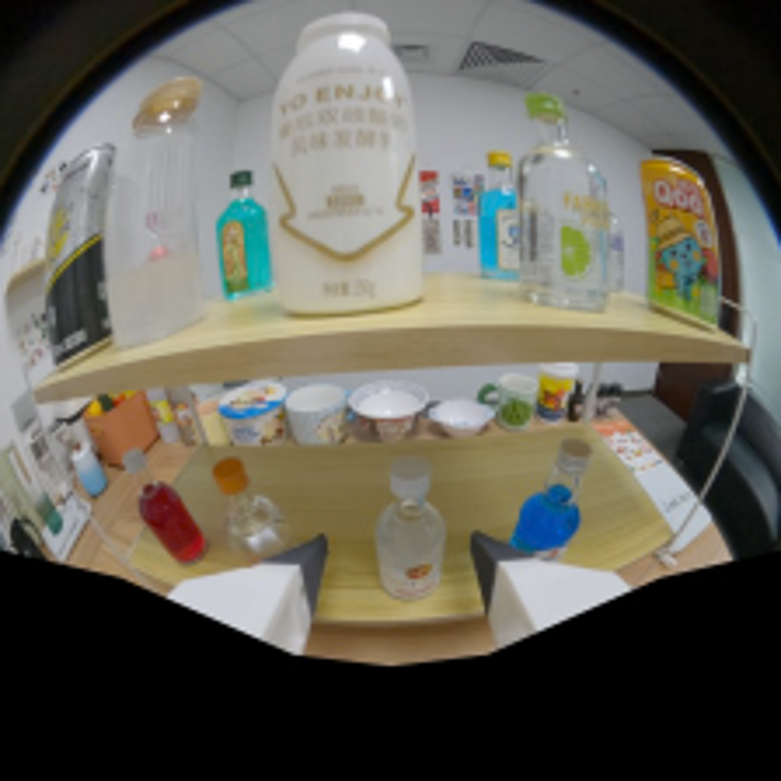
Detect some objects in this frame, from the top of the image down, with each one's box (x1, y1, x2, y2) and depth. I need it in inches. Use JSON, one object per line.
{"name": "clear glass bottle", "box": [516, 94, 610, 310], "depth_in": 3.0}
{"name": "clear glass bottle", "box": [478, 150, 520, 279], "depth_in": 6.4}
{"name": "blue liquid bottle", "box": [216, 171, 272, 300], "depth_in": 6.6}
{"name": "clear glass bottle", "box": [607, 213, 624, 293], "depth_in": 6.1}
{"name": "instant noodle cup", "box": [537, 363, 579, 422], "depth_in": 21.7}
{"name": "white yogurt bottle", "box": [220, 380, 286, 446], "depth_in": 20.3}
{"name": "white bowl", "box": [349, 380, 429, 443], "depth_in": 22.6}
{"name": "white mug", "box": [286, 384, 345, 446], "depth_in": 20.6}
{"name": "white bowl", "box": [429, 397, 495, 436], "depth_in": 24.3}
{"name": "blue liquid bottle", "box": [509, 439, 593, 561], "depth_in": 5.6}
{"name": "red liquid bottle", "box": [122, 450, 206, 565], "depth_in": 5.9}
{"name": "clear glass bottle", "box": [377, 457, 446, 600], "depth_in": 5.3}
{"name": "clear glass bottle", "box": [213, 457, 293, 561], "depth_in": 5.6}

